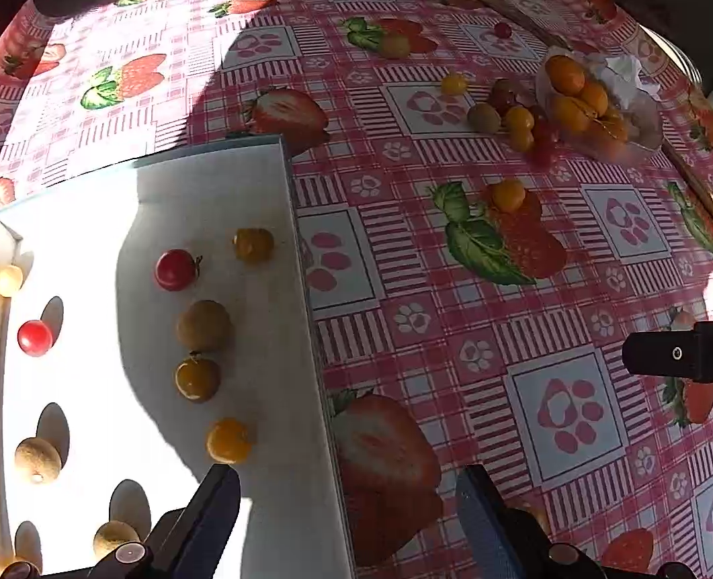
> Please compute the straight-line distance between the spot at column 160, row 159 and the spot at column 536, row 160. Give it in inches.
10.4 inches
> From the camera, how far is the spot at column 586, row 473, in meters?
0.194 meters
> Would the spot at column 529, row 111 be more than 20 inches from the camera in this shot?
no
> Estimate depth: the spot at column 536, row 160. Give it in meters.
0.292 meters
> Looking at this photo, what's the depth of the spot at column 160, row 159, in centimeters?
22.2 centimeters
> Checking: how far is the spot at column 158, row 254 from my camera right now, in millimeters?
226 millimeters
